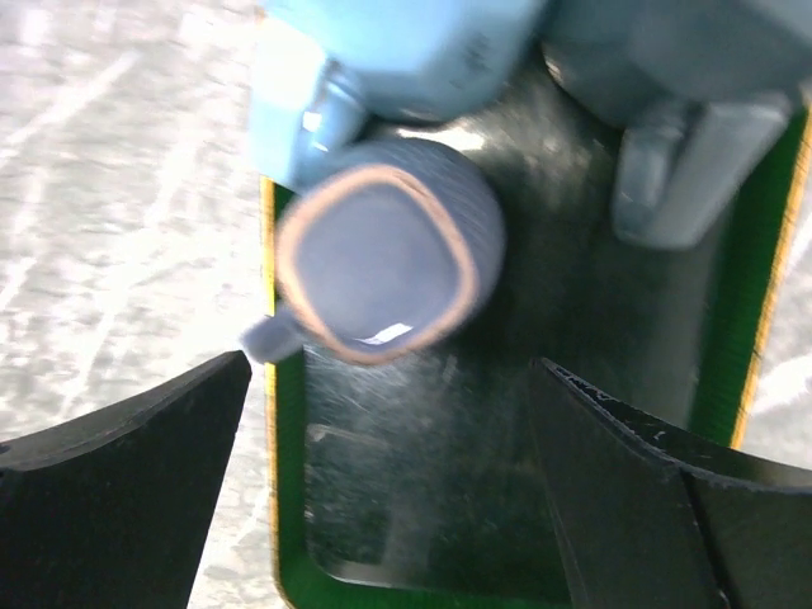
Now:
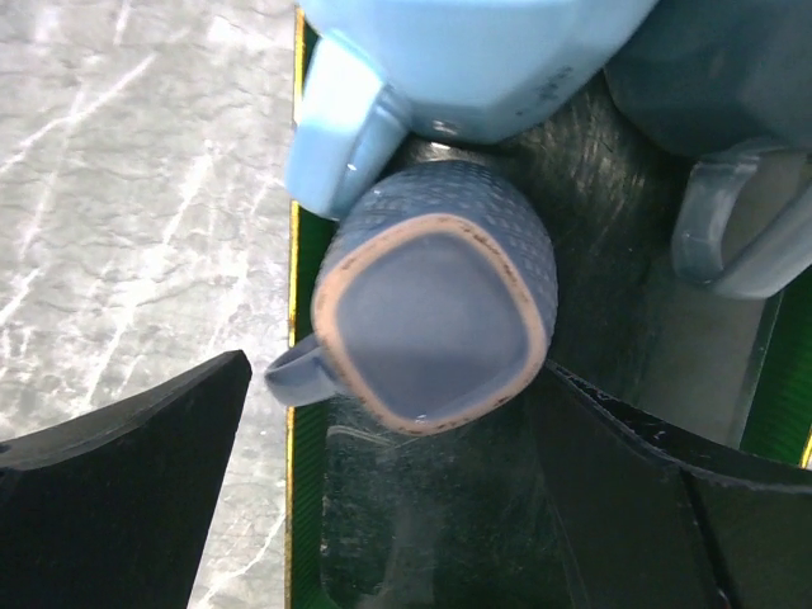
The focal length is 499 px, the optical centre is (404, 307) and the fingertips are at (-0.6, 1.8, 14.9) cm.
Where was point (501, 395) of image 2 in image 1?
[439, 325]
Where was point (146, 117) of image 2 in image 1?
[128, 110]
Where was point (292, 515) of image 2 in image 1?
[277, 484]
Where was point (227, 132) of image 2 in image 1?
[204, 121]
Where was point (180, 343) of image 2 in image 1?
[167, 322]
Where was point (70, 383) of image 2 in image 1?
[64, 366]
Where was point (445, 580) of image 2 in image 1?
[423, 540]
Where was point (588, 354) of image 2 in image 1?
[546, 316]
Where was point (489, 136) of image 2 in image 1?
[439, 112]
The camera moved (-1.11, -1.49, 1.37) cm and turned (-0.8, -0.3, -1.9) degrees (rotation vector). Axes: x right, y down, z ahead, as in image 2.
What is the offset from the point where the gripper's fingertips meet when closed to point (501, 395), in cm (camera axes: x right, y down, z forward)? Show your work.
Match in image 1: (439, 325)
Lens distortion: small
With the camera's turn undone = (439, 325) rotated by (0.8, 0.3, 1.9) degrees = (441, 319)
Shift in y = 319 - 395 = -76 px
Pixels from centre = 319 - 307 = 12 px
Depth = (focal length * move down - pixels from centre * move ahead) / shift = (499 * (-1.49) - 12 * 1.37) / (-76) = (-743.51 - 16.44) / (-76) = -759.95 / (-76) = 10.0 cm
Right of the camera = (x - centre x) * depth / focal length = (501 - 404) * 10.0 / 499 = 1.9 cm
Down from the camera = (y - centre y) * depth / focal length = (395 - 307) * 10.0 / 499 = 1.8 cm
From the fingertips = (right, down, depth) - fingertips = (1.9, 1.8, 10.0) - (-0.6, 1.8, 14.9) = (2.5, 0.0, -4.9) cm
If I closed now, would that point be between the fingertips? no
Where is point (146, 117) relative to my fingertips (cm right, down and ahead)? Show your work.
Match in image 1: (128, 110)
Lens distortion: small
With the camera's turn undone = (128, 110) rotated by (0.8, 0.3, 1.9) degrees = (137, 93)
Shift in y = 93 - 117 = -24 px
Pixels from centre = 93 - 307 = -214 px
Depth = (focal length * move down - pixels from centre * move ahead) / shift = (499 * (-1.49) - (-214) * 1.37) / (-24) = (-743.51 - (-293.18)) / (-24) = -450.33 / (-24) = 18.8 cm
Right of the camera ≈ -9.8 cm
Down from the camera ≈ -7.3 cm
From the fingertips = (right, down, depth) - fingertips = (-9.8, -7.3, 18.8) - (-0.6, 1.8, 14.9) = (-9.2, -9.1, 3.9) cm
If I closed now, would that point be between the fingertips? no
